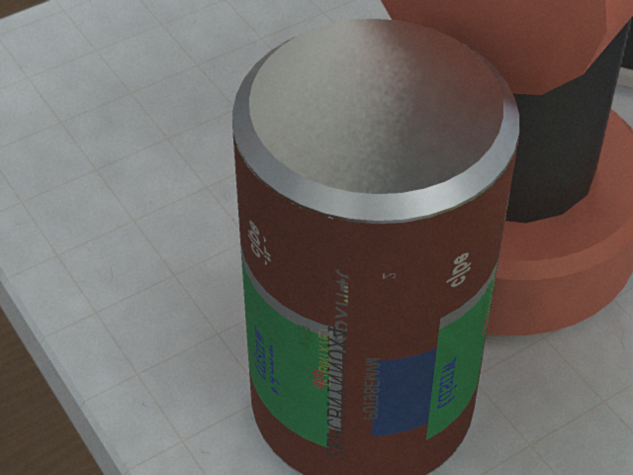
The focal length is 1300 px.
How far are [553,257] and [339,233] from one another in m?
0.116

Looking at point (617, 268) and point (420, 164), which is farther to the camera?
point (617, 268)

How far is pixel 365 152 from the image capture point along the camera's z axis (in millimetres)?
286

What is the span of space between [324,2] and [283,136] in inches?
9.17

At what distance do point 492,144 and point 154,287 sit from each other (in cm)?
16.3

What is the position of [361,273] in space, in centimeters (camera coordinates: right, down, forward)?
(1.0, 0.8, 29.2)

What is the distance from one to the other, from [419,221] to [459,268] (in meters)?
0.025

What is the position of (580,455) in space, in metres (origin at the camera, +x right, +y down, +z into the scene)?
(0.076, 0.063, 0.376)

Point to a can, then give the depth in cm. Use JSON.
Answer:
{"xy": [370, 241], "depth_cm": 28.3}

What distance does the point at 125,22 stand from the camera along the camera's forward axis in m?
0.503

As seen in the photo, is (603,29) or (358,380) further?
(358,380)

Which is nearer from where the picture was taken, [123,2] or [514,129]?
[514,129]

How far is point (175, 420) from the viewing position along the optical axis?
1.261 ft

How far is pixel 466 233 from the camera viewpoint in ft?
0.955

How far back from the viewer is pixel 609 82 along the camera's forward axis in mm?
359

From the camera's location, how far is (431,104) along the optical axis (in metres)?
0.296

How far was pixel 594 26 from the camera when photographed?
0.303m

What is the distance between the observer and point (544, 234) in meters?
0.386
